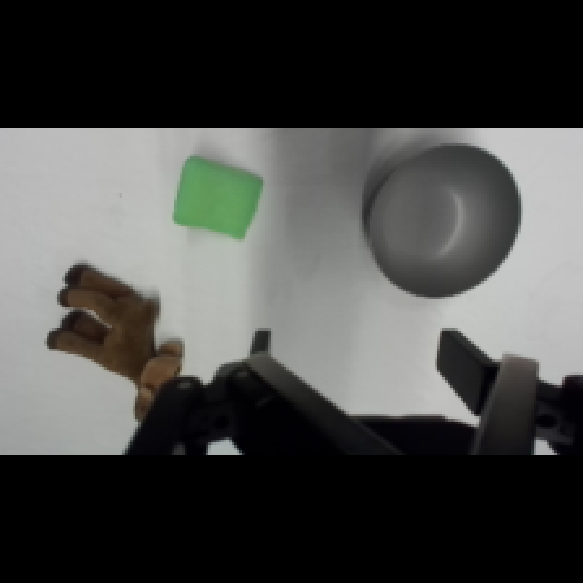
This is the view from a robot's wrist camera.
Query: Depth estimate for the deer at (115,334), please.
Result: About 0.411 metres
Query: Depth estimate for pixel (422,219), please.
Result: About 0.419 metres
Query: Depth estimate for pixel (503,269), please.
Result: About 0.445 metres
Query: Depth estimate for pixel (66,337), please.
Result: About 0.418 metres
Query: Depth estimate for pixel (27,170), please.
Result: About 0.393 metres
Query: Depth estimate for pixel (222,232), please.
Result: About 0.395 metres
